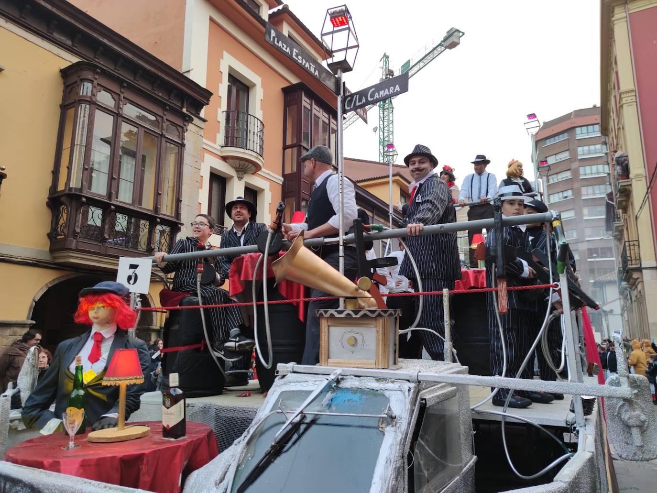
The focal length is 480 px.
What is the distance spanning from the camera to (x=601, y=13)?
24.4 m

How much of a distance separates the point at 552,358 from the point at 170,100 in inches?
472

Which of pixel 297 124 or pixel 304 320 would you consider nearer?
pixel 304 320

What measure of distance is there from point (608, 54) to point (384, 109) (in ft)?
65.7

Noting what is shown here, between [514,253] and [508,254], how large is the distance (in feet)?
0.13

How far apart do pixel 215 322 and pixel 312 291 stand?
0.99m

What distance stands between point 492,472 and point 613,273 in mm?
65667

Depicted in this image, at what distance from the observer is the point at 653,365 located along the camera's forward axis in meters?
12.0

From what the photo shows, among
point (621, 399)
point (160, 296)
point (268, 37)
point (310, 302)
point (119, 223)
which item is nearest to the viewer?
point (621, 399)

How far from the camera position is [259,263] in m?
3.73

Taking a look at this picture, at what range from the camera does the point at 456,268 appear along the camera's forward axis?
400 centimetres

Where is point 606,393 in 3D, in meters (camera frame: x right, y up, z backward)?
(1.18, -0.62, -2.02)

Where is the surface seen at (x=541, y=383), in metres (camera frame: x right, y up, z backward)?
(0.91, -0.58, -2.04)

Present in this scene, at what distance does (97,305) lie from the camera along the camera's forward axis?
329 cm

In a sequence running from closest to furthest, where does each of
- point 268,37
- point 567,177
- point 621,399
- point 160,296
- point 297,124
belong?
point 621,399
point 268,37
point 160,296
point 297,124
point 567,177

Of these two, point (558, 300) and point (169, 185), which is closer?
point (558, 300)

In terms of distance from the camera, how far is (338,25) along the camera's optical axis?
338cm

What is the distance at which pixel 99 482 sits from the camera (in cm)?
189

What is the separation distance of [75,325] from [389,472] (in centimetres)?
1358

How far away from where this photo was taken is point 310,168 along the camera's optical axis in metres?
4.01

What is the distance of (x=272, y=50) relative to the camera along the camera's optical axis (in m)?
17.3

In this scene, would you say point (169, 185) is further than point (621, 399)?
Yes

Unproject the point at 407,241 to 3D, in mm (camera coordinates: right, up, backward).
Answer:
(676, 41, -4102)
